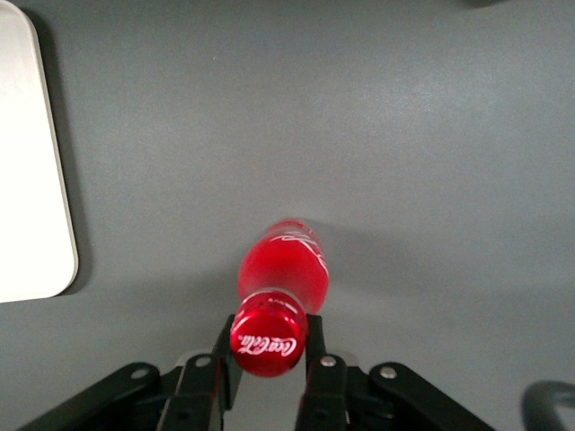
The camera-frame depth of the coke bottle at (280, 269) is 16.8 cm.
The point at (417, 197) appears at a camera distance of 28.3 cm.
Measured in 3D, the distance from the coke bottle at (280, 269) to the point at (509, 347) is 23.9 cm.
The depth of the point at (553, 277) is 28.1 cm.
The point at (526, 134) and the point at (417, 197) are 9.9 cm apart.
